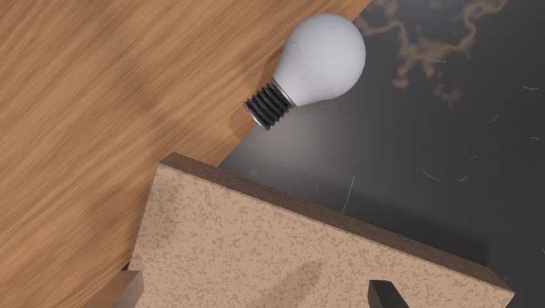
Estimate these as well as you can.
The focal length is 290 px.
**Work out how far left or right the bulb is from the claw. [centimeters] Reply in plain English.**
Just about 2.0 cm right.

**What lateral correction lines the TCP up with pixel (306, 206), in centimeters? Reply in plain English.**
It comes to 2.2 cm right.

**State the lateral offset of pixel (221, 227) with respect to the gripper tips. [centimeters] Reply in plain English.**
About 1.9 cm left.

